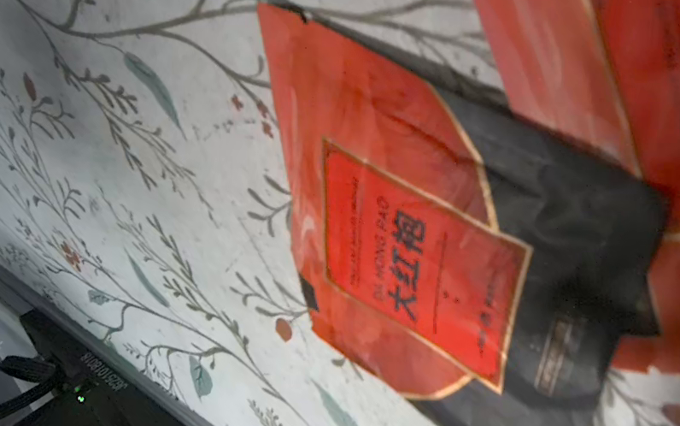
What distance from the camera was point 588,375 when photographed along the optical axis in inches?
3.89

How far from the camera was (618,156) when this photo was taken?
7.6cm

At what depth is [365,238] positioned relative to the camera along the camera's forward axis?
5.11 inches

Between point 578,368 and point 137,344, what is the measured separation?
257 millimetres

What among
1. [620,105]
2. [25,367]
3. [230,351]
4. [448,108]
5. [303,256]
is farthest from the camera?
[25,367]

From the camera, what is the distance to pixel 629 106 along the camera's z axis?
0.233 feet

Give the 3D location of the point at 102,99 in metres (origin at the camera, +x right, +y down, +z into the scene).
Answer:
(-0.070, -0.034, 0.208)

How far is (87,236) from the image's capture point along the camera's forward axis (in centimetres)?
28.9

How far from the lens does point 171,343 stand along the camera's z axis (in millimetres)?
277

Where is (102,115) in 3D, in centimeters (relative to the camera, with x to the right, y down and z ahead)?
(-7.2, -3.0, 21.3)

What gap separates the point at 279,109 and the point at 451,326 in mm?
58

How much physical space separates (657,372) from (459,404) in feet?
0.17

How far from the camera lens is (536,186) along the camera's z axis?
0.296ft

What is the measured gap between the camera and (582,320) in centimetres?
9.4

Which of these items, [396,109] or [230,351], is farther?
[230,351]

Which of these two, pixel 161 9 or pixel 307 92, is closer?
pixel 307 92

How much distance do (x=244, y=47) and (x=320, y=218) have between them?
39mm

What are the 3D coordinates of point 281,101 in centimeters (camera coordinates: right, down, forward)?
(-1.1, -2.3, 13.4)

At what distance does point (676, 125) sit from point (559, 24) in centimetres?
2.1

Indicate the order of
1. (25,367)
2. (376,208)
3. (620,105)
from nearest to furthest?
(620,105), (376,208), (25,367)

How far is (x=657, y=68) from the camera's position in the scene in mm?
66

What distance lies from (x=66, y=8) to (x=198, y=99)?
59 mm

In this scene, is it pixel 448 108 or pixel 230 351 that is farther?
pixel 230 351
